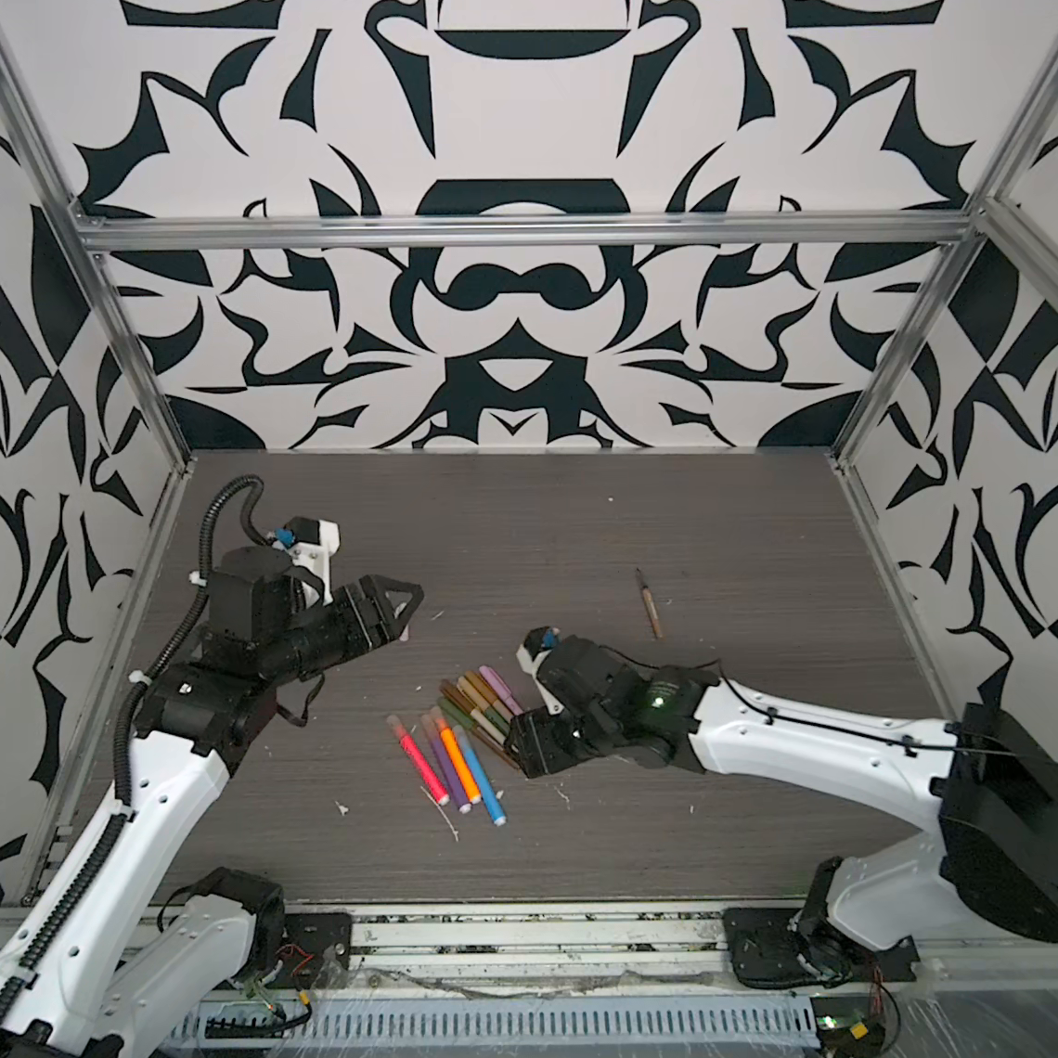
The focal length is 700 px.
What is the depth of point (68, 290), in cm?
98.2
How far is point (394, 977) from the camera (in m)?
0.735
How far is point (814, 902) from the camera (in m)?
0.675
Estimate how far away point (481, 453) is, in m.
1.281
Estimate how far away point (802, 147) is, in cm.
89.0
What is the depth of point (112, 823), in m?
0.450
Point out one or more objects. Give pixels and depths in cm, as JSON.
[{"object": "tan pen ochre cap", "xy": [650, 601], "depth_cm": 103.0}, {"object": "white cable duct", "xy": [496, 1019], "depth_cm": 71.3}]
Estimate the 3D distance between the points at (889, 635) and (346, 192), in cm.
97.8
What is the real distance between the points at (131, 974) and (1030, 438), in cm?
108.4
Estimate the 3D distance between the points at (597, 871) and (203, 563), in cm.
56.6
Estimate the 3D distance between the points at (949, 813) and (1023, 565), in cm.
60.0
